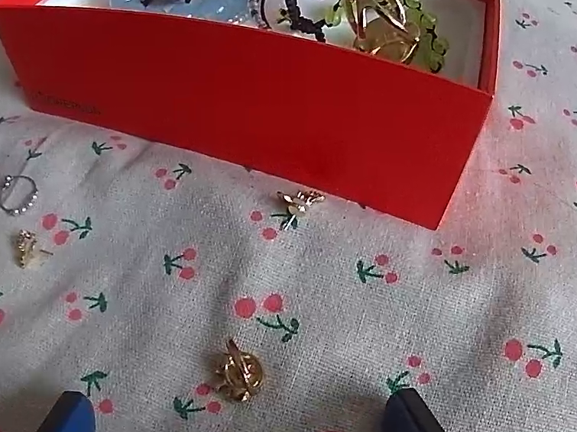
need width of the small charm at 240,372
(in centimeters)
Around 1.3 cm across.

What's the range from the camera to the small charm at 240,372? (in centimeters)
The depth is 12.3 cm.

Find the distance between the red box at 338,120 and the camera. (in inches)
The red box at 338,120 sits about 4.9 in away.

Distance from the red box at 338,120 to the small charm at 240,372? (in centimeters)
Around 7.4 cm, point to point.

